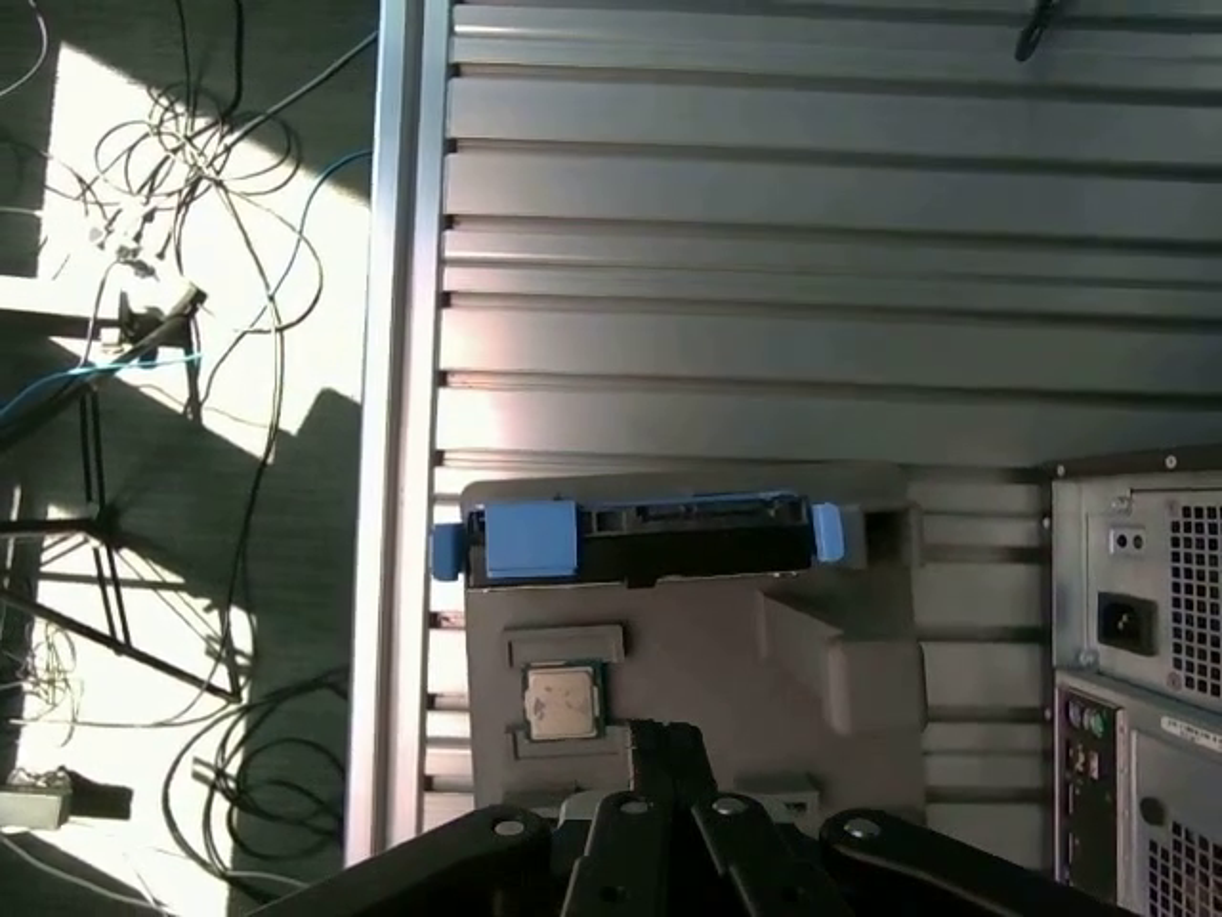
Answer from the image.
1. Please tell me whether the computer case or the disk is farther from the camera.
computer case
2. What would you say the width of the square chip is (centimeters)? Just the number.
3.5
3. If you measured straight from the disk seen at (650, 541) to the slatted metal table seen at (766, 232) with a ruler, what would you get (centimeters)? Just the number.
22.8
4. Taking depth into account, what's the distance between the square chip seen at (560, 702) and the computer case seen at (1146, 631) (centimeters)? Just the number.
25.9
